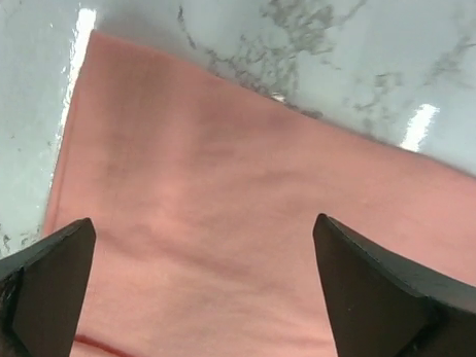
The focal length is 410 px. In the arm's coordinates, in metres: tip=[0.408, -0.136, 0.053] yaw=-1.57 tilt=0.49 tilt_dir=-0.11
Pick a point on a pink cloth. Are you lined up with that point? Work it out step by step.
Pink cloth: pixel (204, 182)
Going straight down, the gripper lands at: (197, 182)
Gap right in the picture ≈ 0.003 m
Gap up in the picture ≈ 0.000 m
Picture right, in the arm's axes = (cos(yaw), sin(yaw)) = (cos(-1.57), sin(-1.57)) = (0.001, -1.000)
Picture up, in the arm's axes = (-sin(yaw), cos(yaw)) = (1.000, 0.001)
Move = gap right × picture right + gap up × picture up = 0.003 × (0.001, -1.000) + 0.000 × (1.000, 0.001) = (0.000, -0.003) m
Target = tip + move = (0.408, -0.136) + (0.000, -0.003) = (0.408, -0.139) m
Length of the move = √(0.000² + (-0.003)²) = 0.003 m
Lined up (within 0.02 m)? 0.003 < 0.02, so yes
